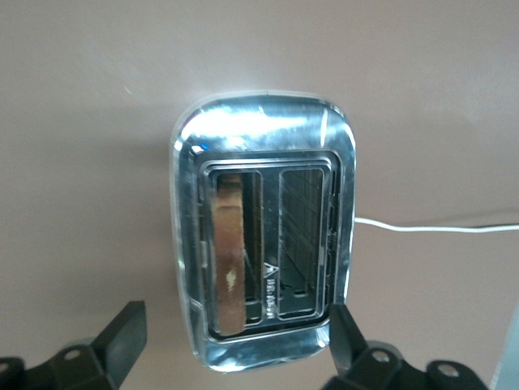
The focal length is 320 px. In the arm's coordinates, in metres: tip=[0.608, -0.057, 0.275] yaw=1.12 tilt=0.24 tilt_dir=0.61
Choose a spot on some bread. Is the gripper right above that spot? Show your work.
Bread: pixel (228, 252)
Going straight down, the gripper lands at: (226, 259)
Offset right in the picture ≈ 0.001 m
Offset up in the picture ≈ 0.006 m
Picture right, in the arm's axes = (cos(yaw), sin(yaw)) = (cos(1.12), sin(1.12)) = (0.436, 0.900)
Picture up, in the arm's axes = (-sin(yaw), cos(yaw)) = (-0.900, 0.436)
Move = offset right · picture right + offset up · picture up = 0.001 · (0.436, 0.900) + 0.006 · (-0.900, 0.436) = (-0.005, 0.004) m
New position = tip + move = (0.608, -0.057) + (-0.005, 0.004) = (0.603, -0.053) m
Distance to move = √((-0.005)² + 0.004²) = 0.006 m
Lined up (within 0.02 m)? 0.006 < 0.02, so yes
